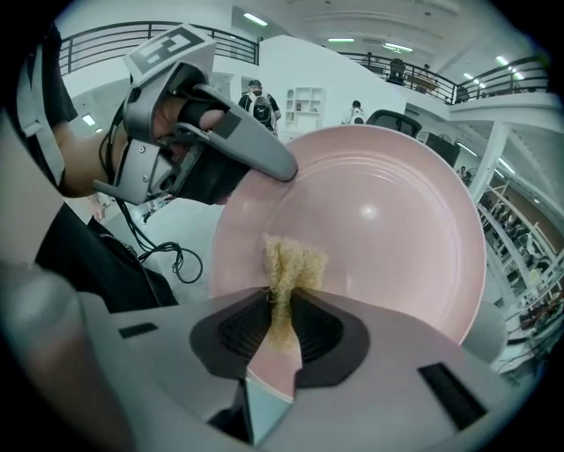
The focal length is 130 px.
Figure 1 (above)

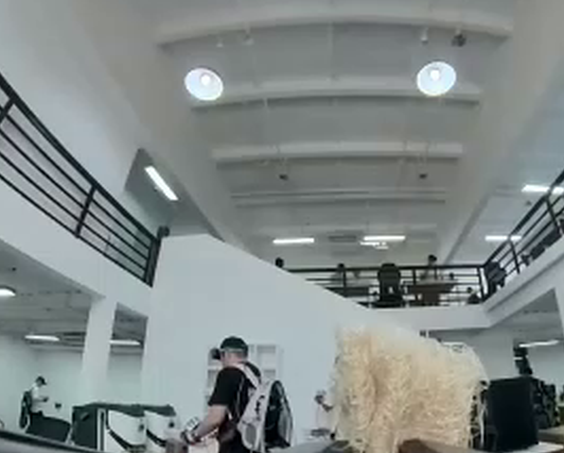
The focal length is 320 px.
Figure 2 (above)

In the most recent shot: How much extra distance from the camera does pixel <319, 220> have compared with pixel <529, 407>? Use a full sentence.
The range offset of pixel <319, 220> beyond pixel <529, 407> is 586.8 centimeters.
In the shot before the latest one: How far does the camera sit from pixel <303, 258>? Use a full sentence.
The depth of pixel <303, 258> is 9.2 centimeters.
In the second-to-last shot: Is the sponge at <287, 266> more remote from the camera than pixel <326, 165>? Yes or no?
No
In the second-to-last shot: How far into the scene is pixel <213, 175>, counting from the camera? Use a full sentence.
Pixel <213, 175> sits 12.3 centimeters from the camera.
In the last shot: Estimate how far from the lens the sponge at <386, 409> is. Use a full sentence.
The scene depth at the sponge at <386, 409> is 8.6 centimeters.
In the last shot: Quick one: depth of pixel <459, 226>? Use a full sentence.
The distance from the camera to pixel <459, 226> comes out to 582.0 centimeters.
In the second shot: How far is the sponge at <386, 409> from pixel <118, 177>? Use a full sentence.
Measured in 3D, the distance from the sponge at <386, 409> to pixel <118, 177> is 523.0 centimeters.
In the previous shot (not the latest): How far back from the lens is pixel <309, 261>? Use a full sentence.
The photo places pixel <309, 261> at a depth of 9.2 centimeters.
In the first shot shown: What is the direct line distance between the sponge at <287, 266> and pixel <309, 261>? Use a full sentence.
The 3D distance between the sponge at <287, 266> and pixel <309, 261> comes to 1.7 centimeters.
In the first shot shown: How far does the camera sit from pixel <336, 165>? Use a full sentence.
The z-distance from the camera to pixel <336, 165> is 13.1 centimeters.
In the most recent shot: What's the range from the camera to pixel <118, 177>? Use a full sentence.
The depth of pixel <118, 177> is 466.7 centimeters.
